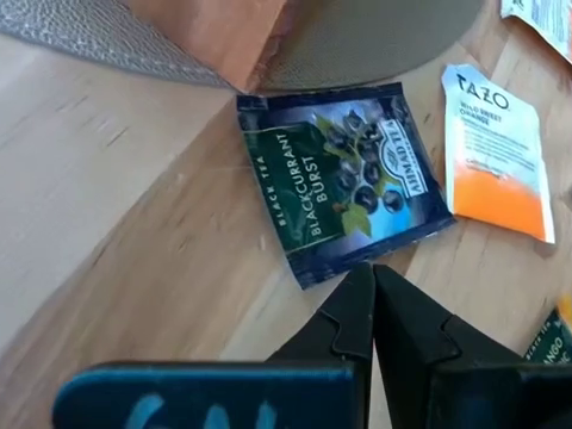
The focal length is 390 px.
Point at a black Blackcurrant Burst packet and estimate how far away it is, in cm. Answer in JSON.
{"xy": [340, 179], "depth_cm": 14.0}
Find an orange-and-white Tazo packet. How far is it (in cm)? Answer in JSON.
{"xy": [501, 150], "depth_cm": 18.8}
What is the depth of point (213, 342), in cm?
11.0
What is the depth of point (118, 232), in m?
0.11
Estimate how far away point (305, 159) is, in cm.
13.6
